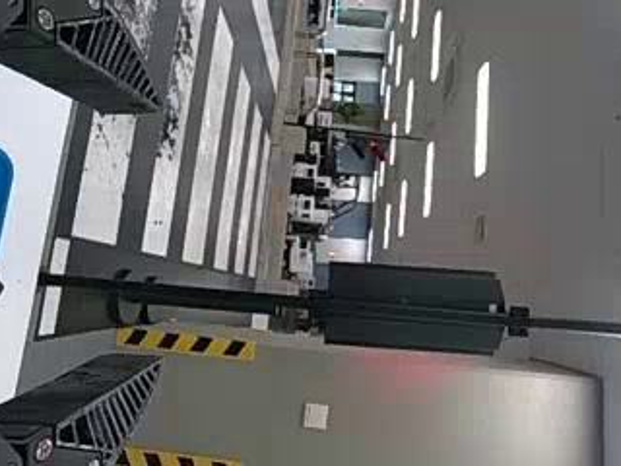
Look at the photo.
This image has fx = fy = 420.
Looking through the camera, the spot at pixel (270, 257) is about 7.4 m away.
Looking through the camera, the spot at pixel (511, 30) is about 4.2 m away.
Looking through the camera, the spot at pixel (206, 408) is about 2.3 m away.
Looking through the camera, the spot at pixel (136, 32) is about 2.3 m away.
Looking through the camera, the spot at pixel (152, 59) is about 2.5 m away.
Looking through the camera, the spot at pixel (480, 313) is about 1.6 m away.
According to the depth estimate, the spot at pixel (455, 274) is 1.7 m from the camera.
